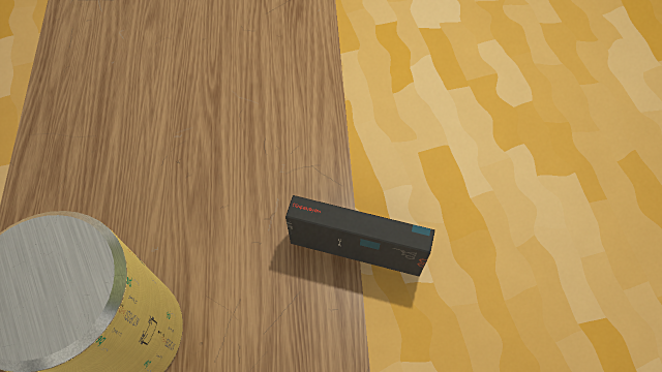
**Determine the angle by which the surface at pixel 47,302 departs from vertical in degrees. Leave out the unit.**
90

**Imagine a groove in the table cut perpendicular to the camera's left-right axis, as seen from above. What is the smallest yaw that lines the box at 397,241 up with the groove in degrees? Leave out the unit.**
74

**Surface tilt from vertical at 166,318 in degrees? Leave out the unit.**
0

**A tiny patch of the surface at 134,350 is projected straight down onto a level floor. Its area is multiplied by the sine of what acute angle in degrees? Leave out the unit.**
0

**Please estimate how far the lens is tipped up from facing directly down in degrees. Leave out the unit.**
27

